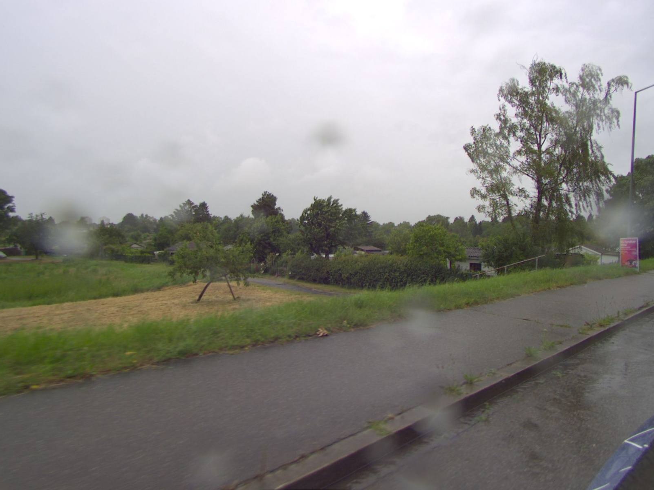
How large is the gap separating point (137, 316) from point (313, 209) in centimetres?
1997

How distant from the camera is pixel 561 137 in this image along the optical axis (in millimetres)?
29451

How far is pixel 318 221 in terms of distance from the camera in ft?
112

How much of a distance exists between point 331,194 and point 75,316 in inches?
816

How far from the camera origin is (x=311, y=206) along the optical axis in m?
33.5

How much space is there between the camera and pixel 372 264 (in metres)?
25.7

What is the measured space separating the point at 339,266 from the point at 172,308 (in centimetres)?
1356

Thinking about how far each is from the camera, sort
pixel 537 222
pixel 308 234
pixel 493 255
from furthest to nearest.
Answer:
pixel 308 234
pixel 537 222
pixel 493 255

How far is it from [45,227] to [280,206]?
40.5m

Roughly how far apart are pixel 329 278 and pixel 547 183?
16.1 m

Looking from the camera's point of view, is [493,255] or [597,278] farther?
[493,255]

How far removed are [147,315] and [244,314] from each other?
363 cm

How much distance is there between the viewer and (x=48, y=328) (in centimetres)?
1312

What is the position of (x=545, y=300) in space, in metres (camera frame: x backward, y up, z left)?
(-9.61, -1.23, -5.03)

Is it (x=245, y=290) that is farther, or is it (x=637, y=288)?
(x=245, y=290)

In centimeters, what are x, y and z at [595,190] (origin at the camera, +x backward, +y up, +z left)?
(-2919, 365, -1878)

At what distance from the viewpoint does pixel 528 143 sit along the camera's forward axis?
88.3 ft

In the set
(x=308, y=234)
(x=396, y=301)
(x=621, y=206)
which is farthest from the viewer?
(x=621, y=206)

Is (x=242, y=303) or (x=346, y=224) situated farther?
(x=346, y=224)

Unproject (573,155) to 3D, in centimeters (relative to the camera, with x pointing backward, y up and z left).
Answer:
(-2799, 580, -1658)

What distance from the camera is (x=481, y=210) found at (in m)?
32.7

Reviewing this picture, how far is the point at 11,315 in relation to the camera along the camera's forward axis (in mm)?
18785

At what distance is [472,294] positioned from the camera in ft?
29.6
